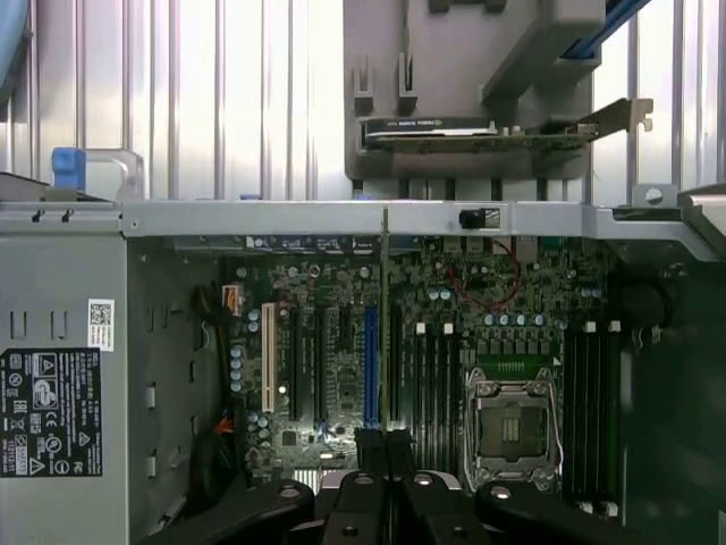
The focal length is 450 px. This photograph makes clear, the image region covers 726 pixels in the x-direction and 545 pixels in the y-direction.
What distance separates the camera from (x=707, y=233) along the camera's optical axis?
22.7 centimetres

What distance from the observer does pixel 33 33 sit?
376mm

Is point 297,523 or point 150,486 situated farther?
point 150,486

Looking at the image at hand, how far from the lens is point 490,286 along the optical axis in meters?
0.365

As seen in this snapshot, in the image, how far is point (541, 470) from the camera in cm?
36.3

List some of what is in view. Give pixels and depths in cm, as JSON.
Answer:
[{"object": "processor socket", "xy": [513, 426], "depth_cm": 36.4}]

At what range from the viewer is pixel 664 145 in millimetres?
387

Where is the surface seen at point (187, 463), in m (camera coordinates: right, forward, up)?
(-0.116, 0.295, -0.124)

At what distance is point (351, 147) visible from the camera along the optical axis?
378 millimetres

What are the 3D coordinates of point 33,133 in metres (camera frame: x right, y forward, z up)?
(-0.281, 0.378, 0.123)

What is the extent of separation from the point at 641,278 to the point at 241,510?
0.341 m

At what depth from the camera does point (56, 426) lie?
218 millimetres

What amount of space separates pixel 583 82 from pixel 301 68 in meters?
0.243

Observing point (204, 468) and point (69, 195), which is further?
point (204, 468)

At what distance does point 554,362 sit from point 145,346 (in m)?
0.304

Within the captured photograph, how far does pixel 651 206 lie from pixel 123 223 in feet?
0.880

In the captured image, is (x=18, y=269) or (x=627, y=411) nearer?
(x=18, y=269)

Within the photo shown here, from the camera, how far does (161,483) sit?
25.6 cm
